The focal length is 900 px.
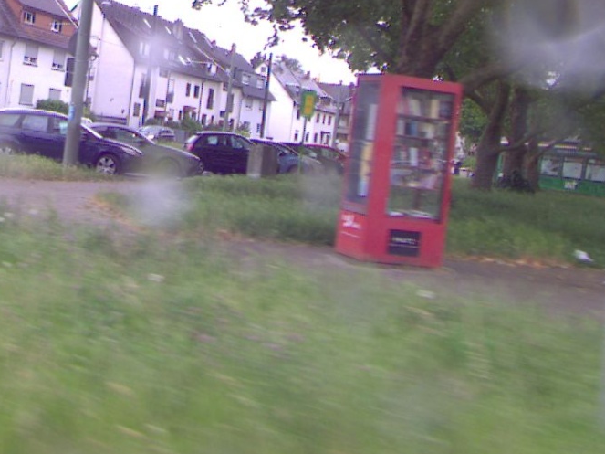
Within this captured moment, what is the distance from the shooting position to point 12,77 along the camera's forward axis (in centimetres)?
6238

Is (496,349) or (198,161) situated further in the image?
(198,161)

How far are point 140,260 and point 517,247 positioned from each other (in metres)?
8.26

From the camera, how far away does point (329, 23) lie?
71.9 feet

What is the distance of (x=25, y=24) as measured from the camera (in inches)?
2509

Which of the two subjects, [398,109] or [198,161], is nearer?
[398,109]

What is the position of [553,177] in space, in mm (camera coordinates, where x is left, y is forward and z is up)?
(-13965, 56488, 2893)

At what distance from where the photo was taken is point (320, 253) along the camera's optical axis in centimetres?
1183

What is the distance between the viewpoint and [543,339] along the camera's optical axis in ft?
19.2

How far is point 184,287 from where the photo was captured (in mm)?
5610

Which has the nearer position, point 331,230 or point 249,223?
point 249,223

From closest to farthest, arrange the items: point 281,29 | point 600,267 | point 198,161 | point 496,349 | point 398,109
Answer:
point 496,349 → point 398,109 → point 600,267 → point 281,29 → point 198,161

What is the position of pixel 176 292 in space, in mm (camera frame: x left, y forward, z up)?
(855, 6124, -430)

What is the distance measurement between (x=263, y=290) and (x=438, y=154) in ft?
18.8

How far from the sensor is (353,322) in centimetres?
596

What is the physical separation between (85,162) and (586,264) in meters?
12.3

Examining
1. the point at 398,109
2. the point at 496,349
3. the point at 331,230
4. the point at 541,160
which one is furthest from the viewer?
the point at 541,160

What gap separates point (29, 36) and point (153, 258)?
198 ft

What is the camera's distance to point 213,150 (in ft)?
102

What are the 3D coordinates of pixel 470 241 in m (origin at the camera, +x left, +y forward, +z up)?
(-2.29, 13.79, -0.17)

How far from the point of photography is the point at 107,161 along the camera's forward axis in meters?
22.5

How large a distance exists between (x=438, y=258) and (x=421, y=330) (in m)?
5.65

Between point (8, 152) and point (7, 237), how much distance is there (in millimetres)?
14809
